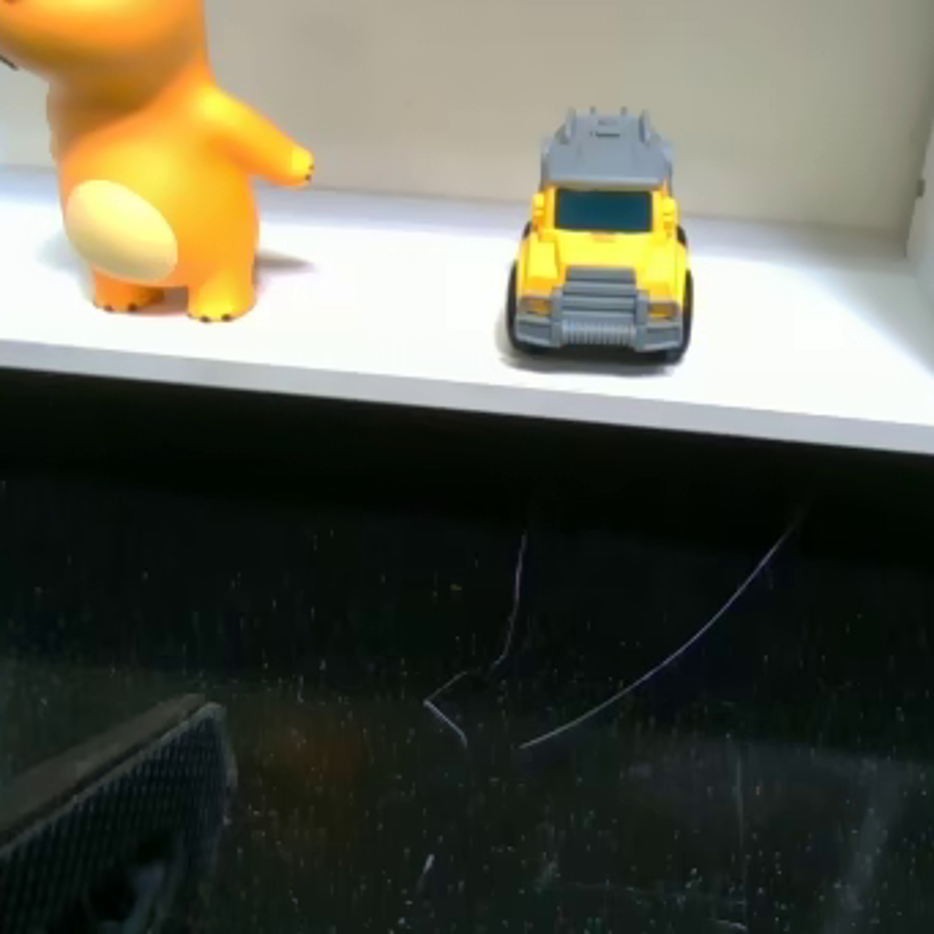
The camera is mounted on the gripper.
Question: What's the actual width across the yellow toy truck at pixel (x=599, y=296)? Report lengths in centimetres. No need to be exact. Just the number.
Answer: 5

Question: Please report the distance between the lens and the yellow toy truck at pixel (x=599, y=296). Report lengths in centimetres. No need to be exact. Just the number.
Answer: 29

